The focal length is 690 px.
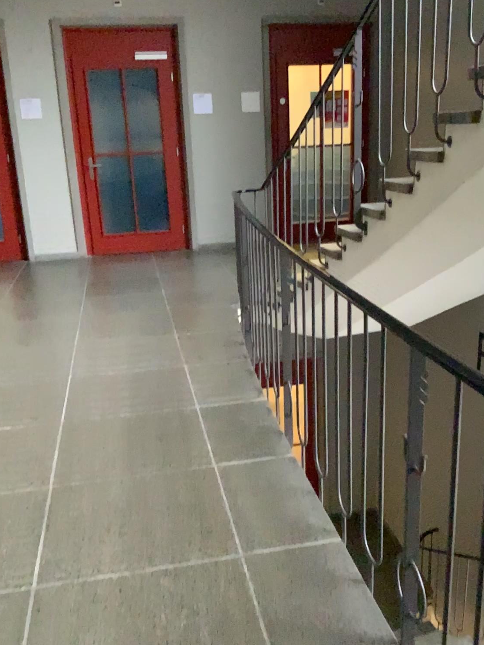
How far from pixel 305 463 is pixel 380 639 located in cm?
107

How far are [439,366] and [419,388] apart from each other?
8 cm

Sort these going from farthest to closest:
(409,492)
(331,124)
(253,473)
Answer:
(331,124) → (253,473) → (409,492)

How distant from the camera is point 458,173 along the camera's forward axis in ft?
9.72

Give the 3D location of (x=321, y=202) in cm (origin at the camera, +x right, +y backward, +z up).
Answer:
(50, -439, 75)

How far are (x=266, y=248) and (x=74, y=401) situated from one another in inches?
54.3

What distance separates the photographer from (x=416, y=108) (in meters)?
3.09

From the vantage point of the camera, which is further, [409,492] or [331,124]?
[331,124]

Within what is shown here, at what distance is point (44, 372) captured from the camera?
428 centimetres

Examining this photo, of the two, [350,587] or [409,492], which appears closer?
[409,492]

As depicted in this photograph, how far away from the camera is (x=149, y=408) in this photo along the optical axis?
3.69 m

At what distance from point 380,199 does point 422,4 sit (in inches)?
38.1

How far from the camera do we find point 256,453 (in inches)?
124

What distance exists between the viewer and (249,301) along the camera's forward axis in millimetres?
3528

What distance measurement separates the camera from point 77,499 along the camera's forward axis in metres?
2.78

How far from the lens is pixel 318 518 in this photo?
2.60 m

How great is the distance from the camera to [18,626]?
6.83ft

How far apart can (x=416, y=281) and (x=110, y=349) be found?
205 centimetres

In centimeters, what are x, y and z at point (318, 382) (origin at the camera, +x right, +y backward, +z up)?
(30, -267, -23)

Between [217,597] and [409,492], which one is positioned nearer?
[409,492]

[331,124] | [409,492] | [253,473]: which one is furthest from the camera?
[331,124]

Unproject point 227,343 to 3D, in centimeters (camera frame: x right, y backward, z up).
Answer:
(-10, -472, -14)

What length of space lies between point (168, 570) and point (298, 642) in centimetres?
55
